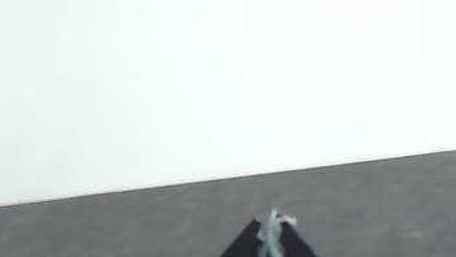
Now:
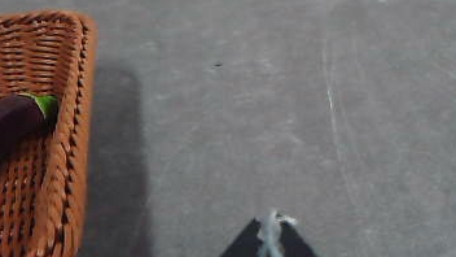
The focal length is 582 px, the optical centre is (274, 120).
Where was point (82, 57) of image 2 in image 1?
out of view
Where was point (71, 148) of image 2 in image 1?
out of view
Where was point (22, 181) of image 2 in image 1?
out of view
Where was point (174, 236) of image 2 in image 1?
out of view
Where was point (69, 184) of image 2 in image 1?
out of view
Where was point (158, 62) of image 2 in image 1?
out of view
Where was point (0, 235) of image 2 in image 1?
out of view
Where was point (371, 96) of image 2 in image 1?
out of view
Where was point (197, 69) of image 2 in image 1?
out of view
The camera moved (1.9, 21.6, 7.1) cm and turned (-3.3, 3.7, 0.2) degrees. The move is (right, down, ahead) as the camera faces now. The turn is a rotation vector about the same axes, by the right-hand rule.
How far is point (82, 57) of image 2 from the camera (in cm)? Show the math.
Match in image 1: out of view, so can't triangulate
Estimated depth ≈ 37.1 cm
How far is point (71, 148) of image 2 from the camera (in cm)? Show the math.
Match in image 1: out of view, so can't triangulate
Estimated depth ≈ 27.9 cm
